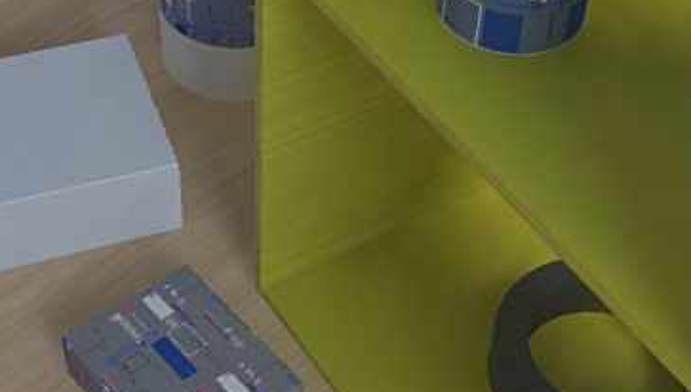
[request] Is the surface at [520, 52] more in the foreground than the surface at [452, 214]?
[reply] Yes
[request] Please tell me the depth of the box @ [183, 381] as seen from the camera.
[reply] 59.2 cm
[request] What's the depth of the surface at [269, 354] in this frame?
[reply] 60.5 cm
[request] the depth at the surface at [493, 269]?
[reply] 67.6 cm
